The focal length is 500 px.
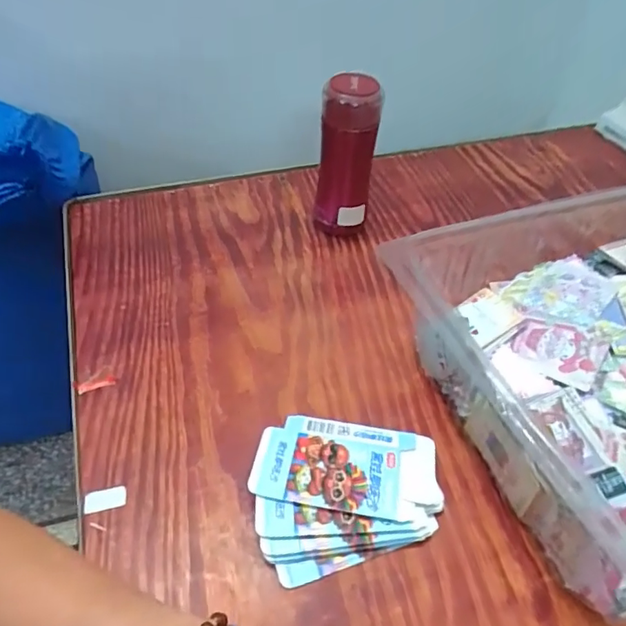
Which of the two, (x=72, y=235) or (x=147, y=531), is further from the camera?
(x=72, y=235)

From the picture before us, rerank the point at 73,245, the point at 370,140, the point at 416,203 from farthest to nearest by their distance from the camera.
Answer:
1. the point at 416,203
2. the point at 73,245
3. the point at 370,140

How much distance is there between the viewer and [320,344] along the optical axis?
20.87 inches

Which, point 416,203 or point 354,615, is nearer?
point 354,615

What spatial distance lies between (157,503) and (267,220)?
0.385 m

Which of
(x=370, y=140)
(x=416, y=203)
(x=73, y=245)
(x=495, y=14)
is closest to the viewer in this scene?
(x=370, y=140)

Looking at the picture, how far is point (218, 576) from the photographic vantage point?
38.0 cm

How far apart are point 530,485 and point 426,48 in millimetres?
693

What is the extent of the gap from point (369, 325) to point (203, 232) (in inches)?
10.49

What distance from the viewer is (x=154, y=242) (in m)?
0.631

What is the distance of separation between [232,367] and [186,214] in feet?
0.871

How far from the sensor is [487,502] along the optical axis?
427mm

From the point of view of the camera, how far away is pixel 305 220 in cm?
67.4

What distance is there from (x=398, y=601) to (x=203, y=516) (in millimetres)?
164

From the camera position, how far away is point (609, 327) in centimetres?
45.3

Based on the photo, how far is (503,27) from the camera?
86.6 centimetres

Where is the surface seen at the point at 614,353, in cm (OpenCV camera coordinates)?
(26.3, 3.5, 43.8)

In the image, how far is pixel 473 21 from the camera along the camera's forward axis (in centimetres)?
80.6

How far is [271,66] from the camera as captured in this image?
67.7 centimetres

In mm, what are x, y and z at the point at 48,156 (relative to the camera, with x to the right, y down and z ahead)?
(-337, -200, 640)

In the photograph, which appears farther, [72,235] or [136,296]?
[72,235]

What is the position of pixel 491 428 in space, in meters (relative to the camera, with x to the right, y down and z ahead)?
(0.144, 0.093, 0.403)

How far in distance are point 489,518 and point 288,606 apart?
0.178 meters
